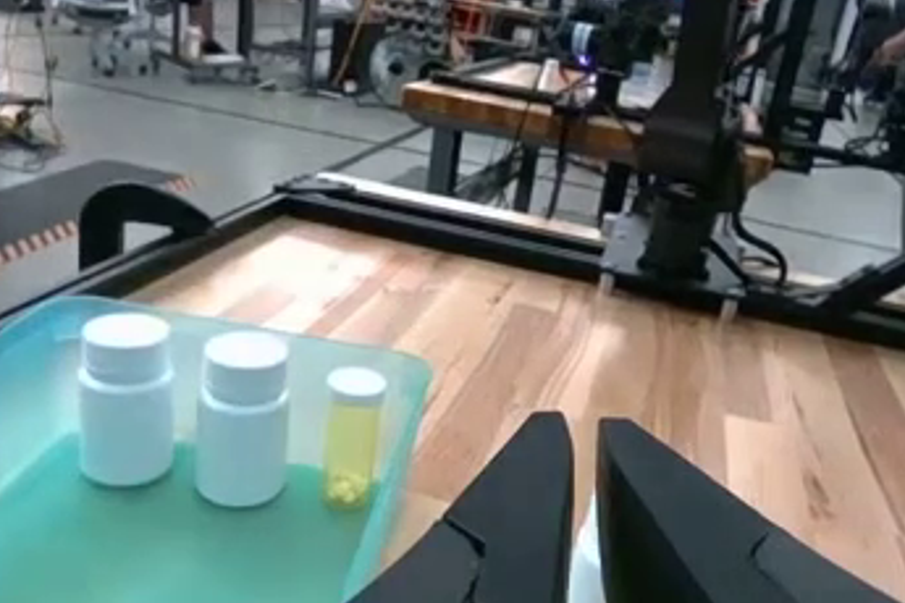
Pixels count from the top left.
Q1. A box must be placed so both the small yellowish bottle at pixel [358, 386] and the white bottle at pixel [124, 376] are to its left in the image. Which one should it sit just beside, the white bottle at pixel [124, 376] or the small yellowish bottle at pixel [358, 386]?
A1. the small yellowish bottle

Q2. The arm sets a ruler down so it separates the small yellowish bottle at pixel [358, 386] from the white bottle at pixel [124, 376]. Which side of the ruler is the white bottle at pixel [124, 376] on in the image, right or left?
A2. left

